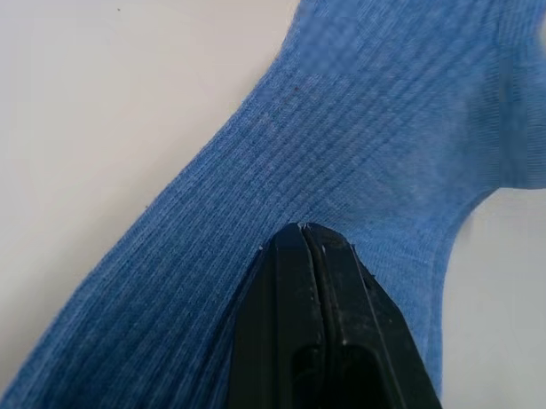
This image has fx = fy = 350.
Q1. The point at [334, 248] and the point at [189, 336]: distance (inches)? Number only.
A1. 1.4

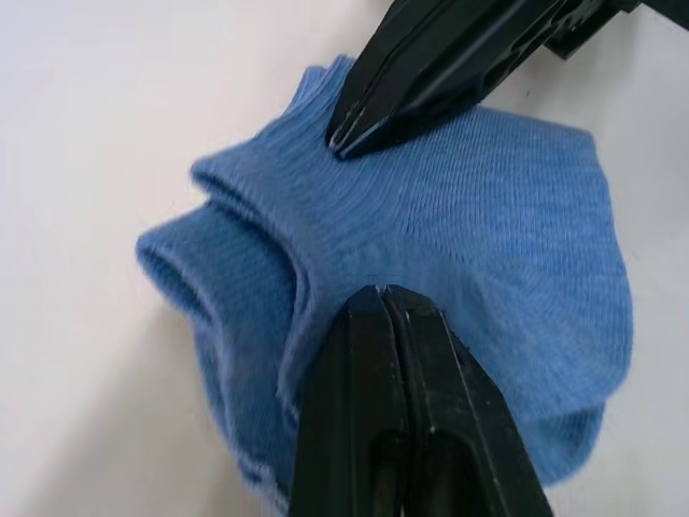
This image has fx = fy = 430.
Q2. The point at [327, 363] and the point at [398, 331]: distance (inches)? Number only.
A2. 0.6

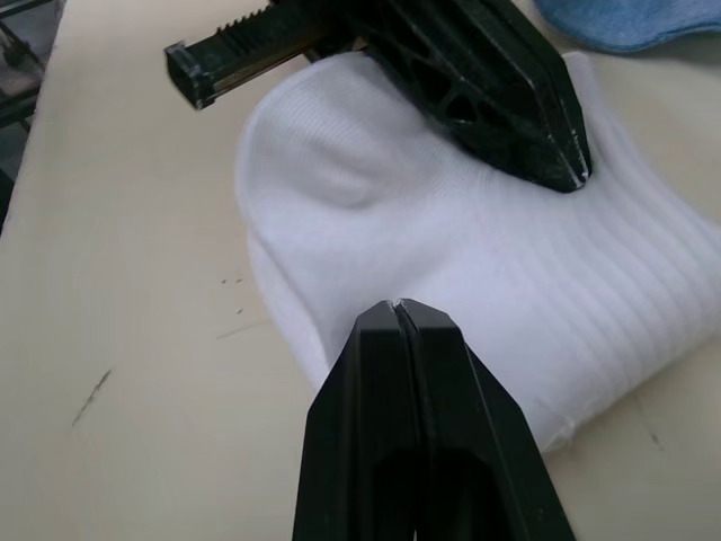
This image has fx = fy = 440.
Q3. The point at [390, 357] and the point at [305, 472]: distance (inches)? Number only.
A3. 0.8

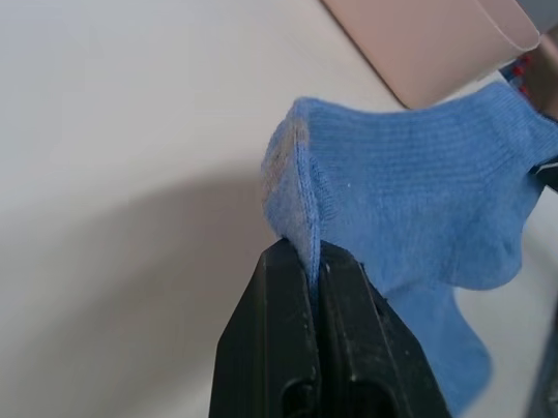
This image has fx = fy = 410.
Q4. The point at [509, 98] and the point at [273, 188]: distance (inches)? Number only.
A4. 4.3

